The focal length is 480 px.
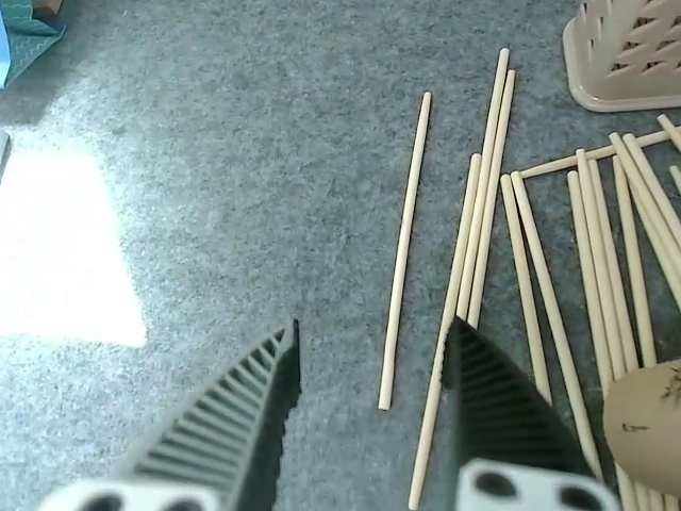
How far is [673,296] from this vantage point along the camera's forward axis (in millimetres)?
241

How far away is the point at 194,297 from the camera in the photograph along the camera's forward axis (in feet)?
0.942

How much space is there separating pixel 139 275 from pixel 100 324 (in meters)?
0.037

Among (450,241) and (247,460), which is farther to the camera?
(450,241)

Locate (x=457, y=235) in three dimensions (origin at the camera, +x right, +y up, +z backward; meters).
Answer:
(0.067, 0.011, -0.271)

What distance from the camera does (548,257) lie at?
25.8 centimetres

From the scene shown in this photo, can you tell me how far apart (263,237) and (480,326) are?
0.444ft

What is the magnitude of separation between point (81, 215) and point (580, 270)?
0.307 meters

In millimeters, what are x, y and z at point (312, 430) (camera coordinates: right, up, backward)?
(-14, -91, -250)

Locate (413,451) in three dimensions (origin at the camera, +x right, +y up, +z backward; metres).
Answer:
(0.037, -0.097, -0.238)

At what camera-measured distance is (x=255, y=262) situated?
0.943 feet

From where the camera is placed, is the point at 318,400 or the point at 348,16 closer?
the point at 318,400

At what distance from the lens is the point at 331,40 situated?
0.334 meters

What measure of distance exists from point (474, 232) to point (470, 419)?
18.6cm

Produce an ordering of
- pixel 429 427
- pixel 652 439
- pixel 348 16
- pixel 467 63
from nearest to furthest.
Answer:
pixel 652 439
pixel 429 427
pixel 467 63
pixel 348 16

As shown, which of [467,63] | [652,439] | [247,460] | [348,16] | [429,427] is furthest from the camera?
[348,16]

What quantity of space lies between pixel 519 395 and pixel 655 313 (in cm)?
18.4

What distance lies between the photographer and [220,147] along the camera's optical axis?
321mm

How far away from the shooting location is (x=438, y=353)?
9.81 inches

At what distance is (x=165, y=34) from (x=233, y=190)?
0.495 ft

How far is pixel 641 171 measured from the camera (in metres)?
0.258

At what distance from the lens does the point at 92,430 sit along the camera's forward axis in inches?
10.65

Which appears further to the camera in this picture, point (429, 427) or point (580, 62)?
point (580, 62)
